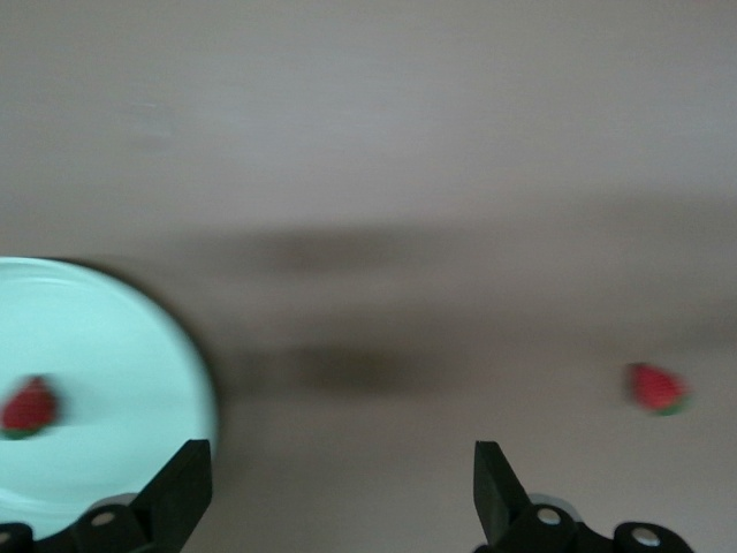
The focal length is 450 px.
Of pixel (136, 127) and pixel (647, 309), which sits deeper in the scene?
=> pixel (647, 309)
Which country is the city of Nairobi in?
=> Kenya
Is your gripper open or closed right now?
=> My gripper is open, with its two black fingers spread wide apart.
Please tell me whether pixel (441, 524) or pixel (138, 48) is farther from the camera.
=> pixel (441, 524)
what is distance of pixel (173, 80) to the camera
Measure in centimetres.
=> 25.4
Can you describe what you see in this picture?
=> A slightly blurry view of a pale surface shows a mint-green plate on the left with a red strawberry on it, another strawberry lying on the right, and two black gripper fingers at the bottom.
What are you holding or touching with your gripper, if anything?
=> Nothing
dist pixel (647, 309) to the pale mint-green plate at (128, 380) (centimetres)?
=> 35.6
